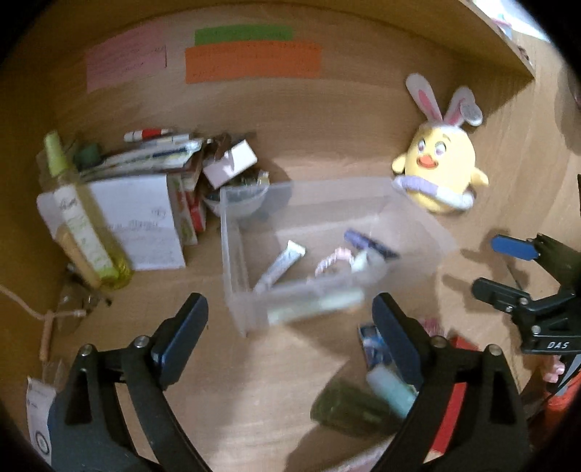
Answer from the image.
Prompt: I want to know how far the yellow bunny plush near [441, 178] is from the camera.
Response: Maybe 12.5 inches.

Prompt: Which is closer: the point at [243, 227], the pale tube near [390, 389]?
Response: It's the pale tube near [390, 389].

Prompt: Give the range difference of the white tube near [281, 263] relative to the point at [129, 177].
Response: Just about 3.1 inches.

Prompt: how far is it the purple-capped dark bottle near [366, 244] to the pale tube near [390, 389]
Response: roughly 7.2 inches

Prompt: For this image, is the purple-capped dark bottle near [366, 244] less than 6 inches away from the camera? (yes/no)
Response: No

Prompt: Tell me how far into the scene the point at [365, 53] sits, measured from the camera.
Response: 10.8 inches.

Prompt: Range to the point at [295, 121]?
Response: 13.5 inches, roughly.

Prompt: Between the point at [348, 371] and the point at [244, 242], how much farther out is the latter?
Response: That's about 5.1 inches.

